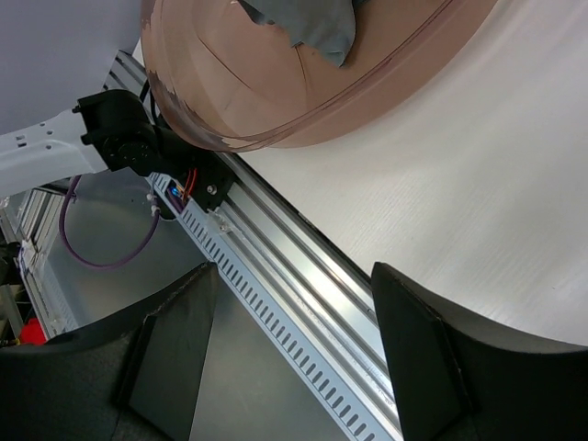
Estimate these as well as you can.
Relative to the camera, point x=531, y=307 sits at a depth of 11.5 inches.
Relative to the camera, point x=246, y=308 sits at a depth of 17.9 inches.
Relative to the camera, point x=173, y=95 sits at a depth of 16.3 inches.
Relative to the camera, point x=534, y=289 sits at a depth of 11.5 inches.
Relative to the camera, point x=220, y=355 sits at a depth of 18.8 inches.
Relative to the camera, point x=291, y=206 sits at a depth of 17.1 inches.
